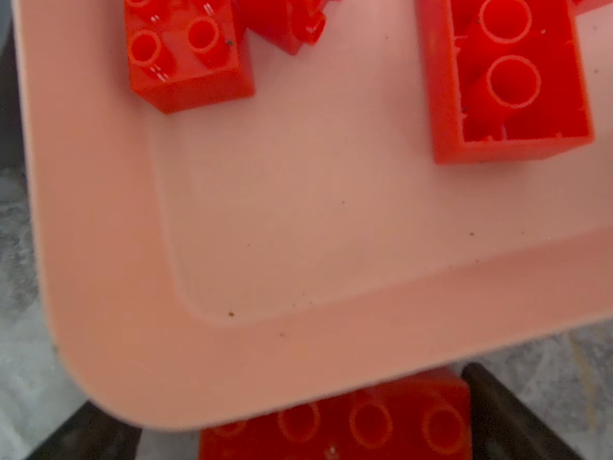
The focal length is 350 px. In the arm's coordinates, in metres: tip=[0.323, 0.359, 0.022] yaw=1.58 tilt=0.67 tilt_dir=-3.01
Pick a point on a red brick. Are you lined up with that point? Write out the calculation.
Red brick: at (338, 446)
Spot straight below the gripper: (295, 383)
Offset right in the picture ≈ 0.012 m
Offset up in the picture ≈ -0.009 m
Picture right, in the arm's axes = (cos(yaw), sin(yaw)) = (cos(1.58), sin(1.58)) = (-0.009, 1.000)
Picture up, in the arm's axes = (-sin(yaw), cos(yaw)) = (-1.000, -0.009)
Move = offset right × picture right + offset up × picture up = 0.012 × (-0.009, 1.000) + (-0.009) × (-1.000, -0.009) = (0.009, 0.012) m
Goal = tip + move = (0.323, 0.359) + (0.009, 0.012) = (0.332, 0.371) m
Length of the move = √(0.009² + 0.012²) = 0.015 m
Lined up (within 0.02 m)? 0.015 < 0.02, so yes
